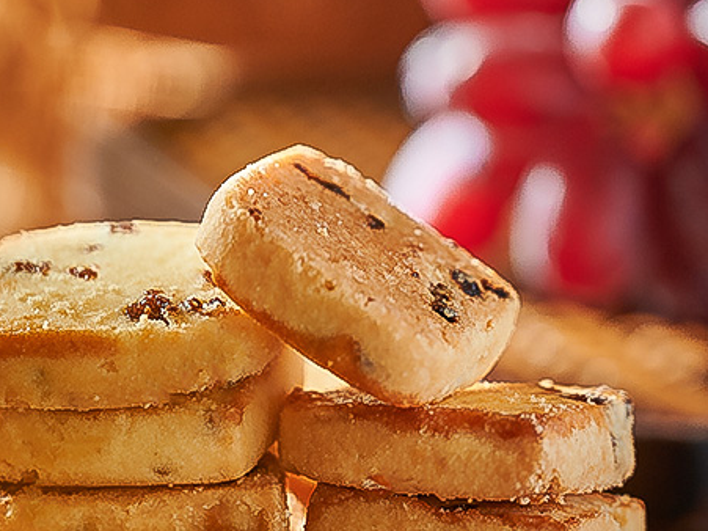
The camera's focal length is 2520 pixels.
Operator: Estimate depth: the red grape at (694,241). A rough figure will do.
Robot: 46 centimeters.
